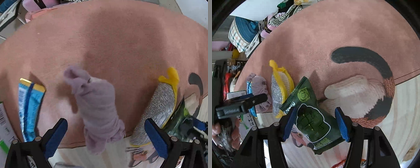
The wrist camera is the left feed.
The 3D distance between the surface at [71, 63] and the pink rug @ [120, 40] comes to 0.06 m.
The image puts the surface at [80, 53] at a depth of 0.10 m.
From the viewpoint of this photo, the surface at [28, 54] is 0.09 m away.
The Euclidean distance from the surface at [133, 100] to the surface at [96, 30] measures 0.10 m.
Measured from the camera, the pink rug @ [120, 40] is 0.10 m away.
Measured from the camera, the closer of the surface at [50, 58] and the surface at [186, 90] is the surface at [50, 58].
